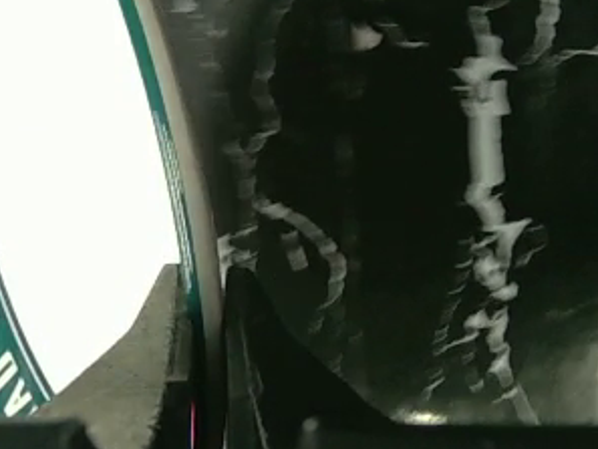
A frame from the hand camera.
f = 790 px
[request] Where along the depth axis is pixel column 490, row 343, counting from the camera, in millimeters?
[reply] 193mm
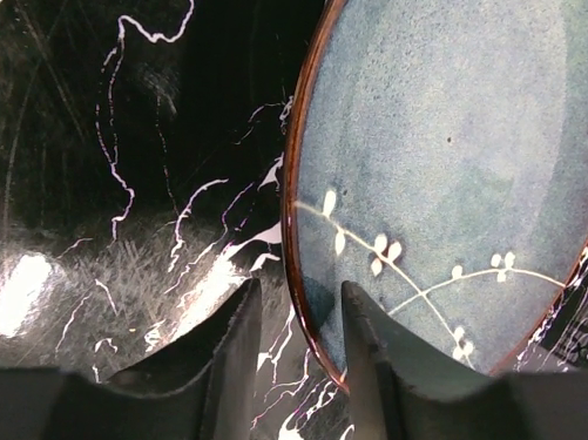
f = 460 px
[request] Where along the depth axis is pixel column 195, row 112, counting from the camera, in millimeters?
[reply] 155mm
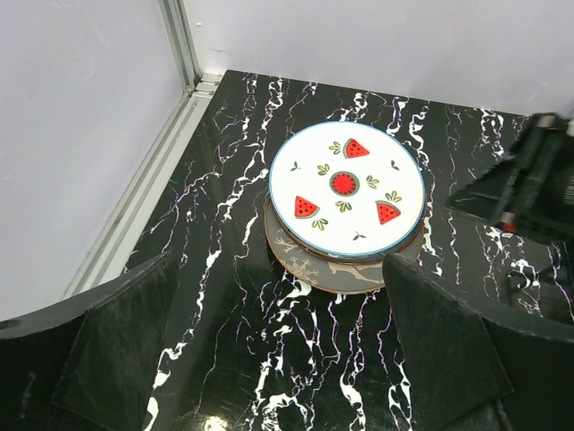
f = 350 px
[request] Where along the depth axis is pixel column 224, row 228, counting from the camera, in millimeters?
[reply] 501mm
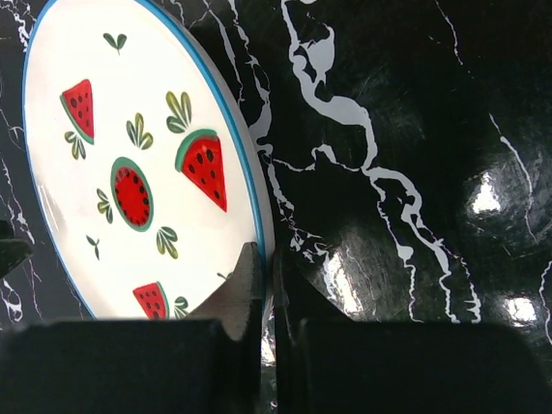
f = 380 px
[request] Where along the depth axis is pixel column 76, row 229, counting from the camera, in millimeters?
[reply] 250mm
